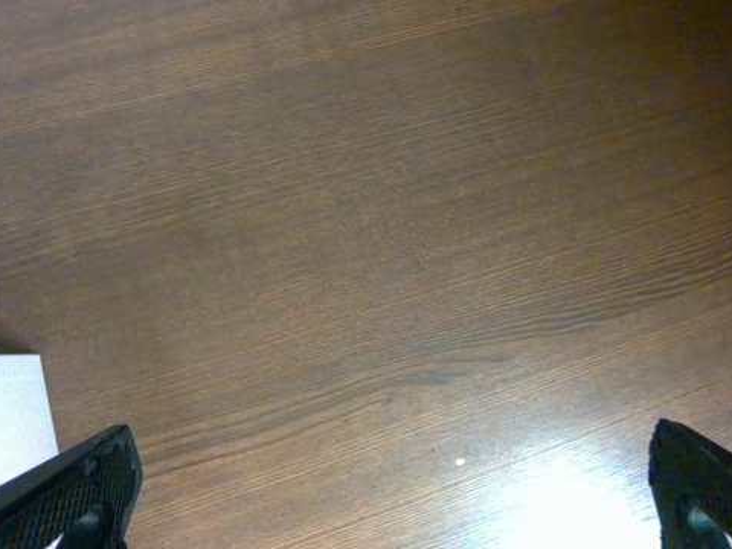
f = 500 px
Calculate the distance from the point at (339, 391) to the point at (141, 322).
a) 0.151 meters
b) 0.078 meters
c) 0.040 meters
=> a
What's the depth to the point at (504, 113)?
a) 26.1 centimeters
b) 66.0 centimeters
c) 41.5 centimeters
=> c
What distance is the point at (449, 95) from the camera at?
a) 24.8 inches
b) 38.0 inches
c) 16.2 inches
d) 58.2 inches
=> c
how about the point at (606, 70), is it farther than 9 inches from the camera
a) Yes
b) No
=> a
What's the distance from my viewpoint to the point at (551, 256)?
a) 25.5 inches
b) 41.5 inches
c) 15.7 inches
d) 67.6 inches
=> c
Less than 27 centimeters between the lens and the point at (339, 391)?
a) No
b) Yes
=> a
